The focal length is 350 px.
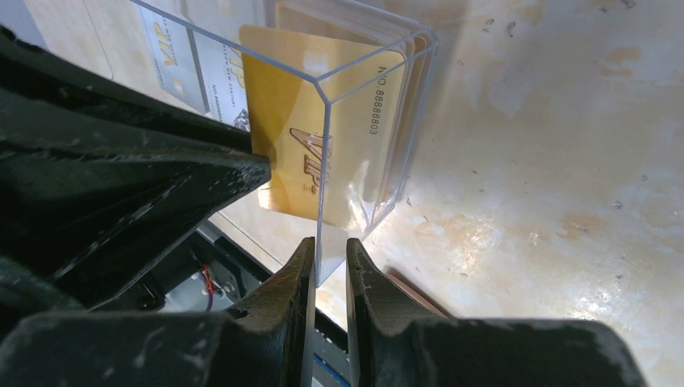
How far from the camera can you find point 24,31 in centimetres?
45.9

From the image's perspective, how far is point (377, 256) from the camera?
0.708 ft

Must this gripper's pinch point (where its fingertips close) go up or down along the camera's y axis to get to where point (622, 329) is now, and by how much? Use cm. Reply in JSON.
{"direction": "down", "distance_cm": 3.2}

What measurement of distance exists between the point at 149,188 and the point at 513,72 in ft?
0.41

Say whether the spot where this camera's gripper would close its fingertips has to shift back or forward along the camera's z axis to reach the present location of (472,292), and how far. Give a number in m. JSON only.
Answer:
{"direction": "forward", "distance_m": 0.029}

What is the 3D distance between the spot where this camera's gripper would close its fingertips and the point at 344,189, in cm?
2.4

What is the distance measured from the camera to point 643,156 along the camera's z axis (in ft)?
0.33

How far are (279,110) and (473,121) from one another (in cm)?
7.3

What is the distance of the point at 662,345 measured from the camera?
12.8 centimetres

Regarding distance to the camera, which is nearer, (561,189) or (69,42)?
(561,189)

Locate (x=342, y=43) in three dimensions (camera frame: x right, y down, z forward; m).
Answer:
(0.000, -0.050, 0.114)

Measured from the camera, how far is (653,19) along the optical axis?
0.09 meters

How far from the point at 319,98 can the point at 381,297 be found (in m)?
0.07

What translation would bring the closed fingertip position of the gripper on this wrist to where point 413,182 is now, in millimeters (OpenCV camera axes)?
(38, -27, 16)

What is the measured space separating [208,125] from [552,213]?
0.13m

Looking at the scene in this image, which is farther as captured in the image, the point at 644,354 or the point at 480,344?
the point at 644,354

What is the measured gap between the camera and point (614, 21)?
91mm

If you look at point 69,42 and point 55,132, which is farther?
point 69,42

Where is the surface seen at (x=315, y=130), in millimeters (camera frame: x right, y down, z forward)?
(-10, -25, 133)

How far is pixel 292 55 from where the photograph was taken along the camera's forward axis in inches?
4.74

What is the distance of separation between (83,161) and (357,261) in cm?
8.2

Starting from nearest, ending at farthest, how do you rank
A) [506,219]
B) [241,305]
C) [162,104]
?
[241,305]
[162,104]
[506,219]

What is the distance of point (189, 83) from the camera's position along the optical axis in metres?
0.22

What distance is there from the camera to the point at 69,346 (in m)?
0.03

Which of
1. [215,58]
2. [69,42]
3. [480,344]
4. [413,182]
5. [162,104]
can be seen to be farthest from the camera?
[69,42]

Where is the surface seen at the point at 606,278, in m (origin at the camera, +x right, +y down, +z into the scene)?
(0.098, 0.031, 0.128)

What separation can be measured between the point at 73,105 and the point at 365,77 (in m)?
0.09
